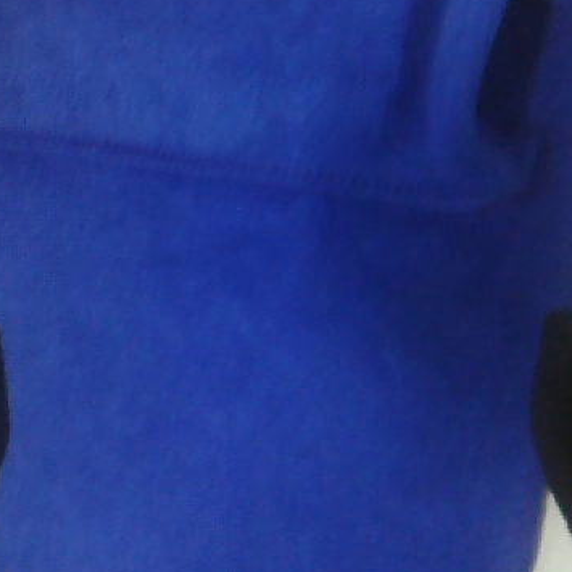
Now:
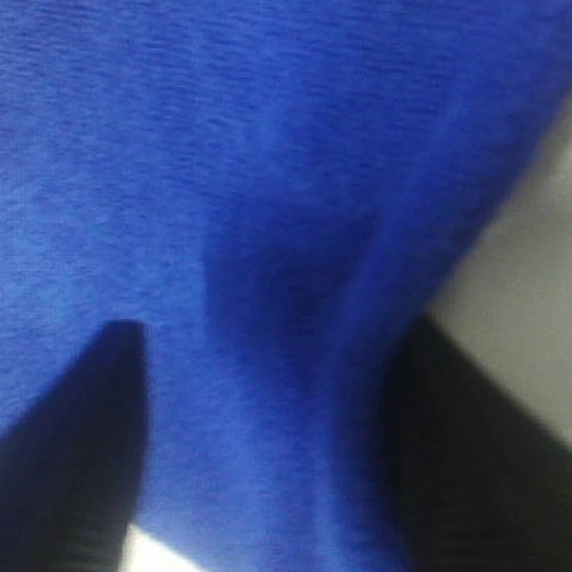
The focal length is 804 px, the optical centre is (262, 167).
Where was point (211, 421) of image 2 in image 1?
out of view
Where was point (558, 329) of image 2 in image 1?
out of view
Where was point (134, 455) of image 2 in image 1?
on the gripper
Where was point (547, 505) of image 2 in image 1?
on the gripper
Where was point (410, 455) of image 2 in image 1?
on the gripper
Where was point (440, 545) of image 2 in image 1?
on the gripper
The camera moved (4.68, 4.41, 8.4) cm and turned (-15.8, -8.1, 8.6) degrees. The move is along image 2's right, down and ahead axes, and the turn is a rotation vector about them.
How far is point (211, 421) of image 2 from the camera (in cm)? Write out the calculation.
Match in image 1: out of view, so can't triangulate
Estimated depth ≈ 14.4 cm
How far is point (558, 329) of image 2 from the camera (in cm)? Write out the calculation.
Match in image 1: out of view, so can't triangulate
Estimated depth ≈ 10.8 cm
